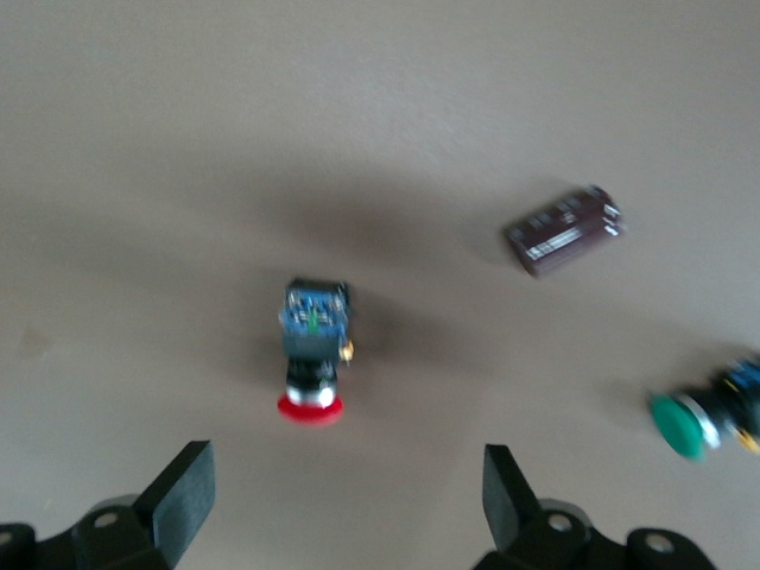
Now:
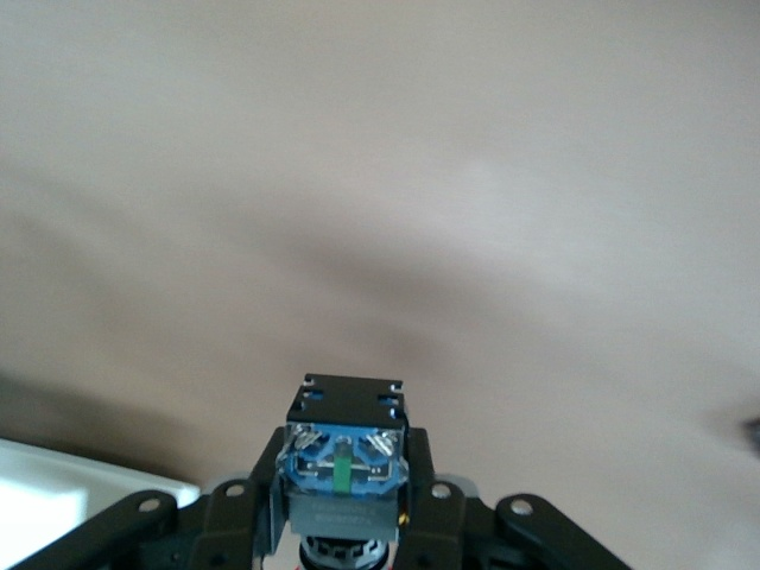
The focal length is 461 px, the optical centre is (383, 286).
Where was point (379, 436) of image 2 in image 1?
moved
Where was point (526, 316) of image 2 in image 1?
[211, 125]
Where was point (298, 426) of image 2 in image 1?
moved
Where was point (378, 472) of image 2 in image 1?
moved
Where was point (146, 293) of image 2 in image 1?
out of view
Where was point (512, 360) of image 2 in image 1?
[207, 190]
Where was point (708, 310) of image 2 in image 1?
[440, 85]
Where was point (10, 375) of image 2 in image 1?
out of view
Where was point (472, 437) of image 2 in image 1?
[182, 301]
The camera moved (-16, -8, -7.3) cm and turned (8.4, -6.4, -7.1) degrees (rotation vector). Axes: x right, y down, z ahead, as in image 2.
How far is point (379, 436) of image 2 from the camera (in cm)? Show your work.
Match in image 1: it moved, so can't triangulate
Depth ~ 12.9 cm
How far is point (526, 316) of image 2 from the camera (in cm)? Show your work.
Match in image 1: (211, 125)
Lens distortion: small
Corrected for the turn = (211, 125) rotated by (-8.4, 6.4, 7.1) degrees = (289, 186)
Disparity in x = 289 - 526 = -237 px
Pixels from centre = 289 - 383 = -94 px
Depth = (focal length * move right - pixels from centre * move ahead) / disparity = (461 * (-16) - (-94) * (-7.3)) / (-237) = (-7376 - 686.2) / (-237) = -8062.2 / (-237) = 34.0 cm
